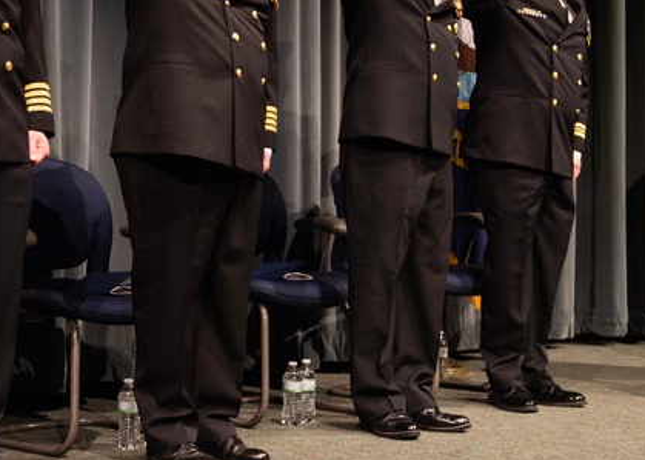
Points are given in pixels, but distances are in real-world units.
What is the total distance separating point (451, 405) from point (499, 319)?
33 centimetres

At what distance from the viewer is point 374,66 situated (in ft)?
14.1

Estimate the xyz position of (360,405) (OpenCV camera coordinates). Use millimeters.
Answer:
(110, 518, 4410)

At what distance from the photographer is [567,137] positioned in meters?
4.92

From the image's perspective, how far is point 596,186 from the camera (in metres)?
6.89

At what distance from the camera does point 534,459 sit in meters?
4.06

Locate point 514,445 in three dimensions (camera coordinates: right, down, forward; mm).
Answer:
(538, 605, 4262)

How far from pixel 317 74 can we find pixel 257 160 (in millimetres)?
1978

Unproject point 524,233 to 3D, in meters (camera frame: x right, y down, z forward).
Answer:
(0.65, 0.01, 4.85)

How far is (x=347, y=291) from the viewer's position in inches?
185

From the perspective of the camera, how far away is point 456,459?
13.2ft

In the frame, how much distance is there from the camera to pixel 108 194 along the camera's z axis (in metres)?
5.11

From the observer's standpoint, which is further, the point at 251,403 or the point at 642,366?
the point at 642,366

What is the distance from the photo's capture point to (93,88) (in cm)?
504

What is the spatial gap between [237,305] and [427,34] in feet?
3.53

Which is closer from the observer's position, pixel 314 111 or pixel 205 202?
pixel 205 202

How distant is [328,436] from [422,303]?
49cm

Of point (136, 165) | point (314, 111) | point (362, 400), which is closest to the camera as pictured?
point (136, 165)

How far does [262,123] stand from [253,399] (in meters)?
1.63

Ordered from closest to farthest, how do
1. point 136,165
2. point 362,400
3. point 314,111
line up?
point 136,165
point 362,400
point 314,111

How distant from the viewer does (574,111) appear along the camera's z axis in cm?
496

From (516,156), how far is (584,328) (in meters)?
2.28

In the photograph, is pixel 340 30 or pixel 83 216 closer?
pixel 83 216
